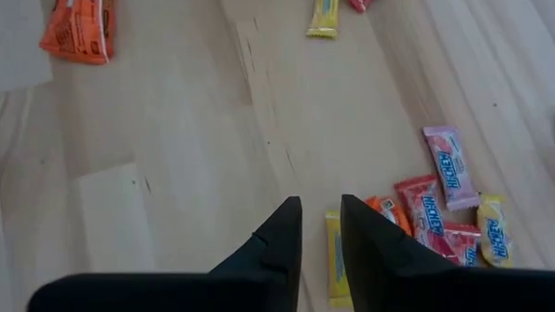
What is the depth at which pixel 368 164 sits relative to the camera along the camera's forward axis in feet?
0.72

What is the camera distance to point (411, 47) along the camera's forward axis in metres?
0.24

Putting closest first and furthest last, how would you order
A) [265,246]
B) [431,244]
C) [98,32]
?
[265,246]
[431,244]
[98,32]

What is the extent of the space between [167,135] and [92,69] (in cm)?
8.0

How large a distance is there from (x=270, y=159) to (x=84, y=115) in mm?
141

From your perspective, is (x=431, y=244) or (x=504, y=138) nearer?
(x=431, y=244)

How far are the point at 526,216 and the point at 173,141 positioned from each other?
0.26 m

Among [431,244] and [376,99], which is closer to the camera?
[431,244]

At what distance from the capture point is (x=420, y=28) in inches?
9.61

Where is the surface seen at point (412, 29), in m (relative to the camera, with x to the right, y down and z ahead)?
(0.111, -0.104, 0.244)

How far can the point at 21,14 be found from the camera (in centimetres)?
24.0

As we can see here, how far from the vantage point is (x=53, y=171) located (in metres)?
0.21

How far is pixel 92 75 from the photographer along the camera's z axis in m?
0.23

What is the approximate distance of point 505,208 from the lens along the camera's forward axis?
0.702 feet

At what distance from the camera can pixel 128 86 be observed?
22.9cm

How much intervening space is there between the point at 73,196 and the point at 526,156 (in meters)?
0.33

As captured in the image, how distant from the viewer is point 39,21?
239 millimetres

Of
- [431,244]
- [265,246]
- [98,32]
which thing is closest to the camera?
[265,246]

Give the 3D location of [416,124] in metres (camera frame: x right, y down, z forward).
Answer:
(0.105, -0.024, 0.226)

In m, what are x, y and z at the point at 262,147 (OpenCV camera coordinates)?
(-0.011, -0.006, 0.220)

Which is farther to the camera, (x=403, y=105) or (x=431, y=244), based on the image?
(x=403, y=105)

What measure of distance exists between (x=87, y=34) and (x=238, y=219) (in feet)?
0.56

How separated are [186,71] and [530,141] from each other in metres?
0.27
